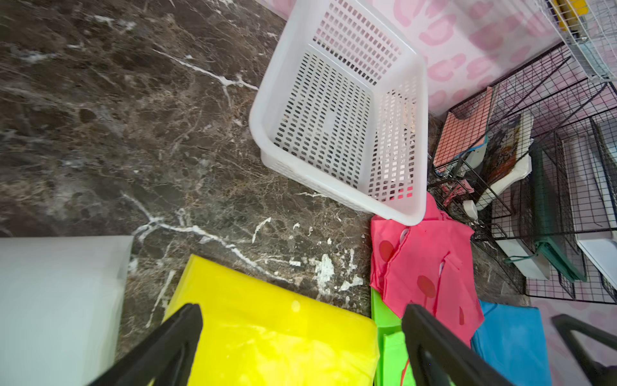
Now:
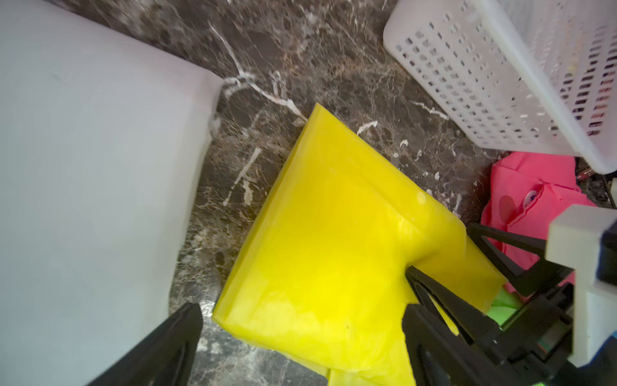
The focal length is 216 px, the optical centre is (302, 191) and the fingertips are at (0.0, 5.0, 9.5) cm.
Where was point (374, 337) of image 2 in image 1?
out of view
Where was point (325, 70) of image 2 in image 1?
[221, 194]
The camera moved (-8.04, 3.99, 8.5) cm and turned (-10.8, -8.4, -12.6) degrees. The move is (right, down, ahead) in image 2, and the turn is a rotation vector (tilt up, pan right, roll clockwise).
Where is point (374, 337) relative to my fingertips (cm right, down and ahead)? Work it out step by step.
Match in image 1: out of view, so can't triangulate
Depth by eye ≈ 19.5 cm
Right of the camera ≈ 6.5 cm
Down from the camera ≈ 12.3 cm
From the fingertips = (right, down, depth) − fingertips = (6.5, 12.3, 19.5) − (0.0, 5.0, 9.5) = (6.5, 7.3, 10.0) cm
Between the fingers? no
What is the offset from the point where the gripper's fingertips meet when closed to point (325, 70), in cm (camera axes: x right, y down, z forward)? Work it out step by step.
Match in image 1: (221, 194)
Lens distortion: small, but non-square pixels can throw off triangulation
Depth by eye ≈ 21.0 cm
Right of the camera ≈ 2.2 cm
Down from the camera ≈ -11.1 cm
From the fingertips = (right, down, depth) − fingertips = (2.2, -11.1, 21.0) − (0.0, 5.0, 9.5) = (2.2, -16.1, 11.5) cm
Between the fingers? no
